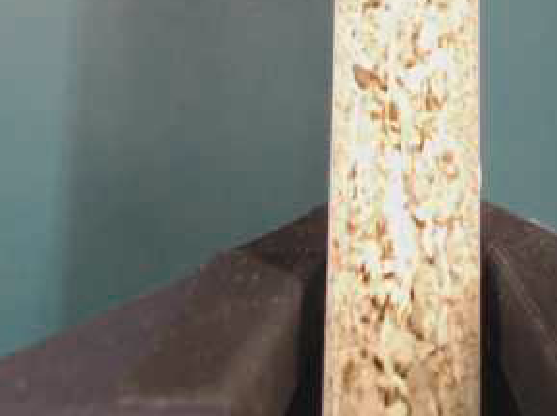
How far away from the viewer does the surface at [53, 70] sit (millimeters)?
around 189 millimeters
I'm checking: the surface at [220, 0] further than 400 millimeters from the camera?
no
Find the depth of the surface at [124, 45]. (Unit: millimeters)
around 189 millimeters
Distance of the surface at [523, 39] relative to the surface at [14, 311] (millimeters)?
around 86 millimeters
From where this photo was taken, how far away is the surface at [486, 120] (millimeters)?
around 182 millimeters
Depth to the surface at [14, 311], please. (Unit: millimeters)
around 182 millimeters
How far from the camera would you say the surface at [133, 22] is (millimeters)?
around 190 millimeters
